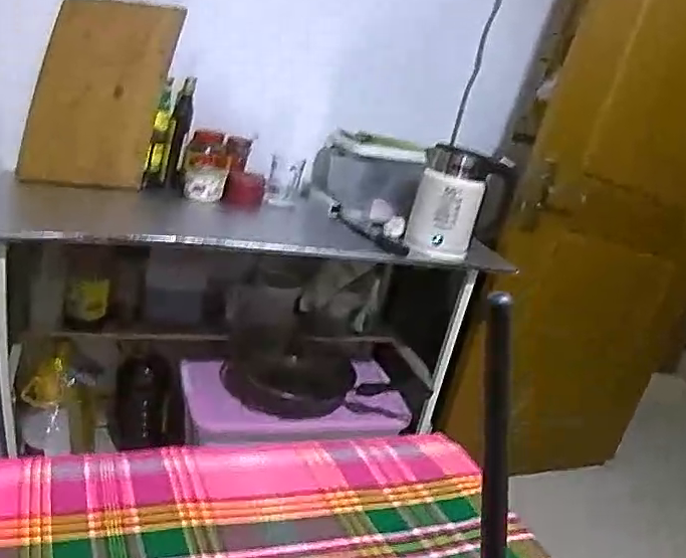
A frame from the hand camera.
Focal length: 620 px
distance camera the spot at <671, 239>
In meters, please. 1.72 m.
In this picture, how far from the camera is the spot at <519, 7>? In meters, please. 1.65 m.
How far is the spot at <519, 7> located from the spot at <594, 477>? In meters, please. 1.60 m.
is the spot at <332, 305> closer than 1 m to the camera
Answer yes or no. No.
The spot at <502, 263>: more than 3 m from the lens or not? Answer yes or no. No.
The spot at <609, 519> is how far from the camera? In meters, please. 1.75 m.
